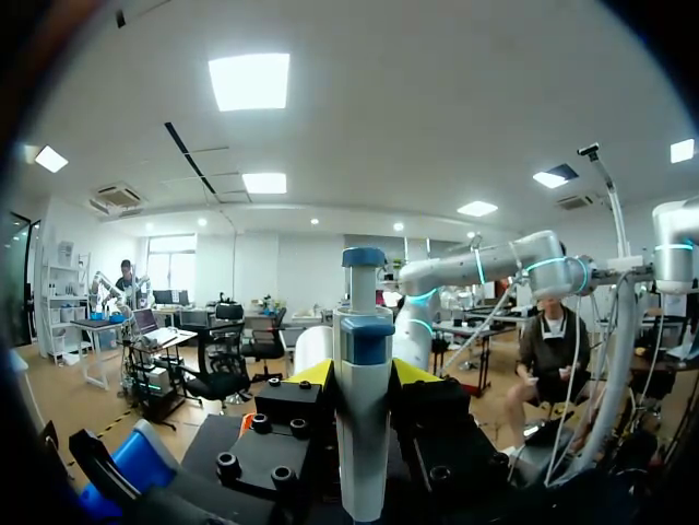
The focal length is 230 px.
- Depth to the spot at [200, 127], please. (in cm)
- That's 144.3 centimeters.
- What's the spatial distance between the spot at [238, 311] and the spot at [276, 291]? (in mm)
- I'd say 2704 millimeters.
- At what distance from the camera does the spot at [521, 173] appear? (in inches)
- It's about 95.5 inches away.
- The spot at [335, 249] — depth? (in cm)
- Approximately 542.9 centimeters.
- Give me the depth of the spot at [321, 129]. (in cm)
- Around 190.3 centimeters.
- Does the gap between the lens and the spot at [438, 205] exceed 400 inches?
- nope
